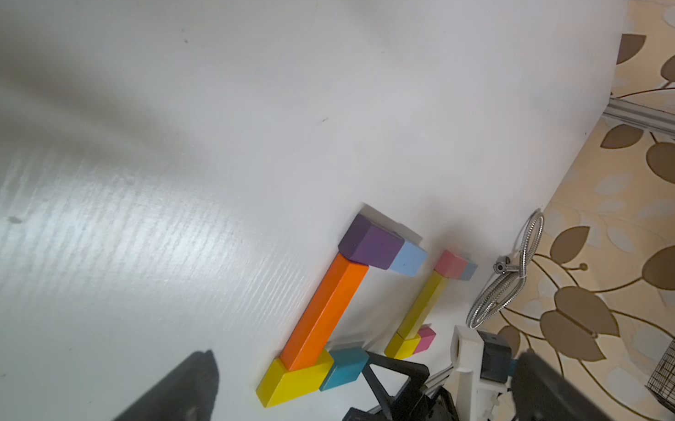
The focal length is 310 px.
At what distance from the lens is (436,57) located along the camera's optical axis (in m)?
0.200

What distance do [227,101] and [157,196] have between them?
0.047m

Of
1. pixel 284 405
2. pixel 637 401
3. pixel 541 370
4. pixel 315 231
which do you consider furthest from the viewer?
pixel 637 401

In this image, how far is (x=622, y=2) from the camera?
40.1cm

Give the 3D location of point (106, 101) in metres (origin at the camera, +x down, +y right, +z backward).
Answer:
(-0.034, -0.076, -0.108)

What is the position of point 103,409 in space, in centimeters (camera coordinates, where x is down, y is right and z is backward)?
(9.1, -11.3, -16.7)

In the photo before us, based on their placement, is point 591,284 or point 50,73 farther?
point 591,284

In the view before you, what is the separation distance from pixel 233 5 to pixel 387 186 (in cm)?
15.0

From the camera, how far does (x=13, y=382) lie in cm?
13.5

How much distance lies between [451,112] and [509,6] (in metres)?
0.089

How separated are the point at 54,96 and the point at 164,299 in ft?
0.304

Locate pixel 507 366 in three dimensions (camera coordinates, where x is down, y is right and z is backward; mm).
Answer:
(130, 154, -268)

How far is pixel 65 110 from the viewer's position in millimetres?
104

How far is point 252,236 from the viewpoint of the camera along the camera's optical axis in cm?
17.3

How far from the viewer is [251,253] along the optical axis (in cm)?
17.8

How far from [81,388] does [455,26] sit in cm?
27.7

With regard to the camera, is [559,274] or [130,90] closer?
[130,90]

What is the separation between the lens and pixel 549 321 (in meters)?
0.705

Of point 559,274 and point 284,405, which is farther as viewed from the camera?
point 559,274

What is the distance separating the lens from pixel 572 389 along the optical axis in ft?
0.246

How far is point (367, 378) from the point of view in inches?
13.37

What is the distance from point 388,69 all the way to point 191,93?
0.109m

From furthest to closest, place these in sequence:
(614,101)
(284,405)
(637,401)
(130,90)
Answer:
(614,101) → (637,401) → (284,405) → (130,90)
